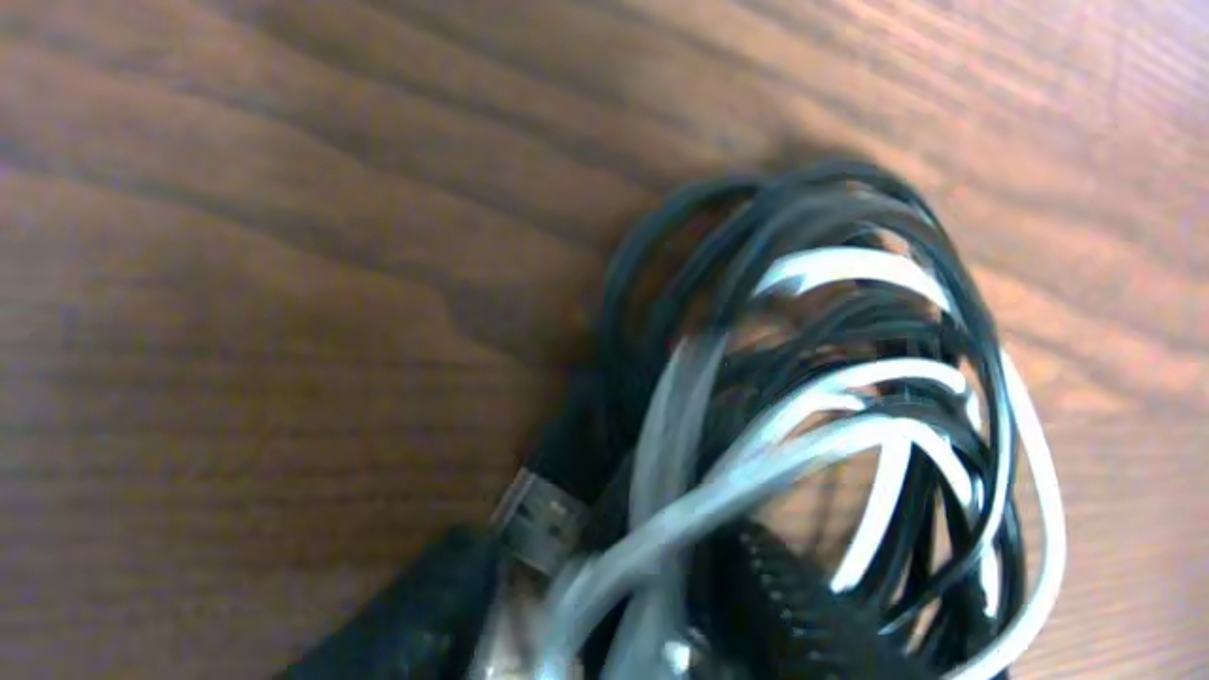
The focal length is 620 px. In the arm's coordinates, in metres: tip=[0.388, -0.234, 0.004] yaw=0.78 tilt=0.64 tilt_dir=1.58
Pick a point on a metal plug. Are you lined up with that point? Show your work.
Metal plug: at (539, 514)
Going straight down, the gripper lands at: (603, 557)
Error right in the image ≈ -0.008 m
Error up in the image ≈ 0.005 m
Image right, in the arm's axes = (cos(yaw), sin(yaw)) = (cos(0.78), sin(0.78)) = (0.711, 0.703)
Image up, in the arm's axes = (-sin(yaw), cos(yaw)) = (-0.703, 0.711)
Move = error right × image right + error up × image up = -0.008 × (0.711, 0.703) + 0.005 × (-0.703, 0.711) = (-0.009, -0.002) m
Goal = tip + move = (0.388, -0.234) + (-0.009, -0.002) = (0.379, -0.236) m
Length of the move = √((-0.009)² + (-0.002)²) = 0.009 m
Lined up (within 0.02 m)? 0.009 < 0.02, so yes
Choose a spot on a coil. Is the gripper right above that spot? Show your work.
Coil: at (851, 380)
Going straight down, the gripper lands at: (603, 557)
Error right in the image ≈ 0.039 m
Error up in the image ≈ 0.027 m
Image right, in the arm's axes = (cos(yaw), sin(yaw)) = (cos(0.78), sin(0.78)) = (0.711, 0.703)
Image up, in the arm's axes = (-sin(yaw), cos(yaw)) = (-0.703, 0.711)
Move = error right × image right + error up × image up = 0.039 × (0.711, 0.703) + 0.027 × (-0.703, 0.711) = (0.009, 0.047) m
Goal = tip + move = (0.388, -0.234) + (0.009, 0.047) = (0.397, -0.187) m
Length of the move = √(0.009² + 0.047²) = 0.048 m
Lined up (within 0.02 m)? 0.048 ≥ 0.02, so no
